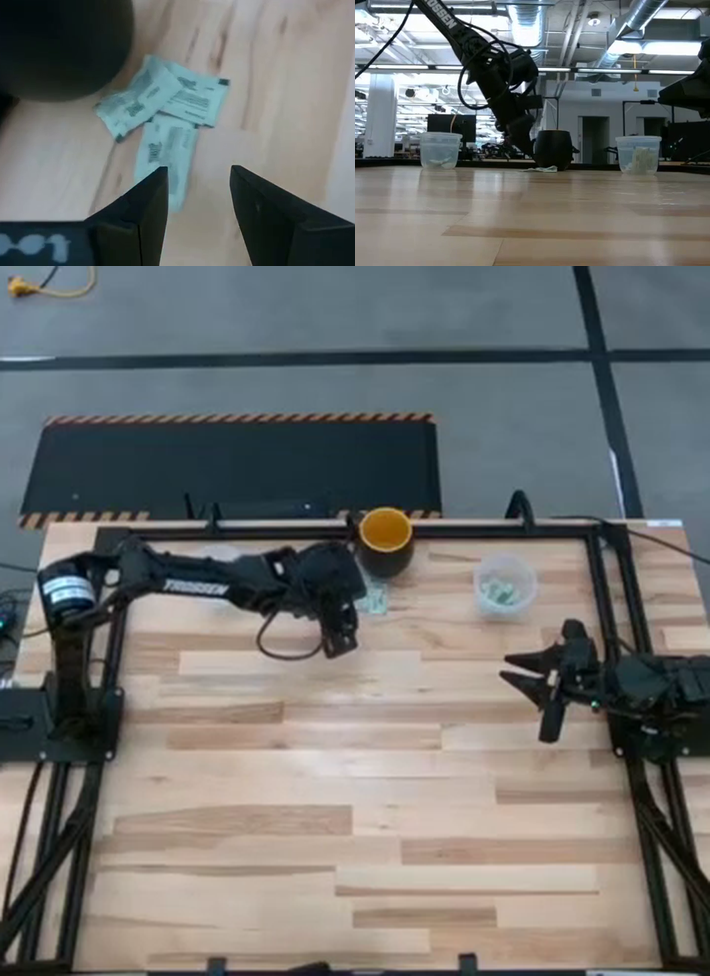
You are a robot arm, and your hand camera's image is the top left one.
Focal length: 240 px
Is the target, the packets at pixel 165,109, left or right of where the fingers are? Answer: Confirmed: left.
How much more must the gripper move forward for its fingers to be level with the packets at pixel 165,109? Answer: I'd say 0.054 m.
